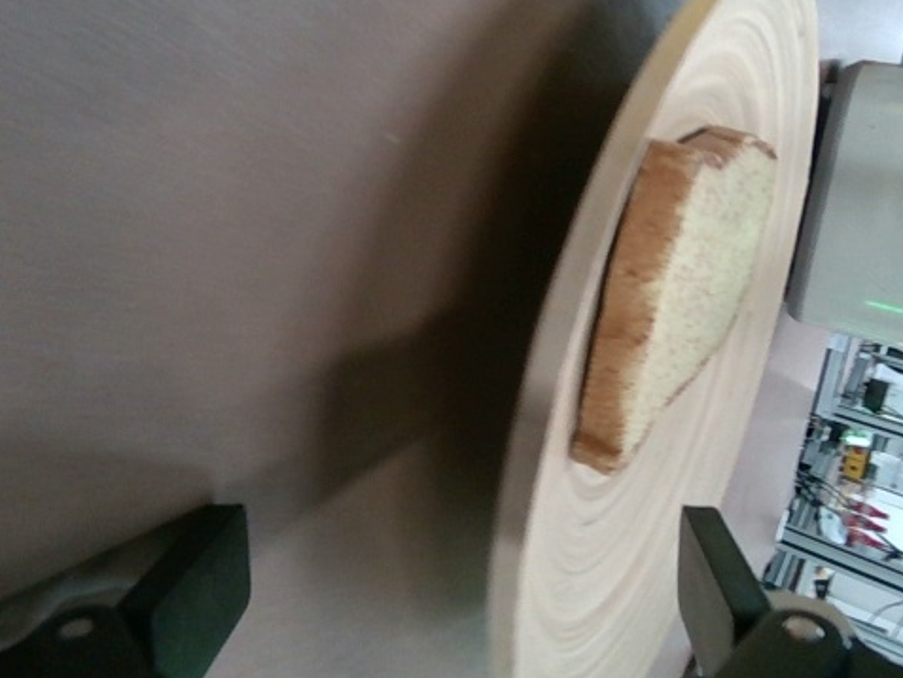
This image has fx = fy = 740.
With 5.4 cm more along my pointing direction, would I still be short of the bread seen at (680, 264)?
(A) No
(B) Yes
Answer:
A
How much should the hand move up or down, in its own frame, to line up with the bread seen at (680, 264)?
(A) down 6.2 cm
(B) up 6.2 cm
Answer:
B
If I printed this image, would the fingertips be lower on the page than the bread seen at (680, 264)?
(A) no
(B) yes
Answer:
B
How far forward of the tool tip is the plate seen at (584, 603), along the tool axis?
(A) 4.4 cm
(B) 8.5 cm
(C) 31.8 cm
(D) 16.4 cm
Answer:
B
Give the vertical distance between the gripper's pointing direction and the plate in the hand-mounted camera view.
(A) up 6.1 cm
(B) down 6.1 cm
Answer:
B
